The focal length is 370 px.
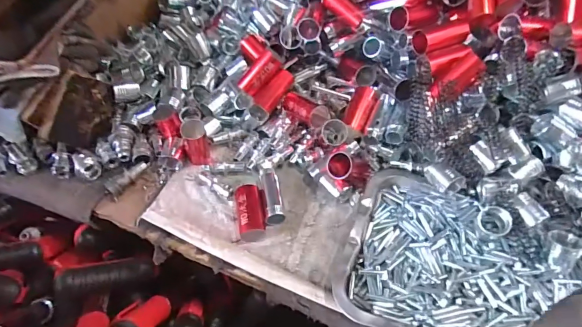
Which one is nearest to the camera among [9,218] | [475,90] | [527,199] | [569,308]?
[569,308]

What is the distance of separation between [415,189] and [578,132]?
17.7 centimetres

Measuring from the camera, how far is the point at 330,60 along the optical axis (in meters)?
0.538

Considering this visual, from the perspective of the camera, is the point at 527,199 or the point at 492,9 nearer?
the point at 527,199

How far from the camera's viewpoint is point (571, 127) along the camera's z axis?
394mm

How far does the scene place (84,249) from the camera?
1.597ft

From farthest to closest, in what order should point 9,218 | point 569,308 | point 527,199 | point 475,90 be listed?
point 9,218
point 475,90
point 527,199
point 569,308

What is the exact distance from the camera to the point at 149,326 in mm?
411

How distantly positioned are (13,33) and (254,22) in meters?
0.338

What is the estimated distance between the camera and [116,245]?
1.614 feet

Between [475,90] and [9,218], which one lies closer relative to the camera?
[475,90]

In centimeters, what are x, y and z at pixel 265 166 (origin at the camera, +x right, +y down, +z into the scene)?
(-3.1, 0.4, 46.1)

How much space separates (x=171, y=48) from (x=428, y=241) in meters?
0.449

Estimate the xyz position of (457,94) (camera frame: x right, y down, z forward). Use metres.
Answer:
(0.192, -0.080, 0.431)

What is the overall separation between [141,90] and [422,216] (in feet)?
1.347

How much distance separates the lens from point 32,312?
440 mm

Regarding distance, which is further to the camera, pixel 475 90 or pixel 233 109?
pixel 233 109

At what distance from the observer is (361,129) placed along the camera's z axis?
46.2 cm

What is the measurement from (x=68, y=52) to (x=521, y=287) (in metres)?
0.529

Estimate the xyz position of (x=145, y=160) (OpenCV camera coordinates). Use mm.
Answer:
(-185, -4, 476)

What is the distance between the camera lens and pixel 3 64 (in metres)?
0.375

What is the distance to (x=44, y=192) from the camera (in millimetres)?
459
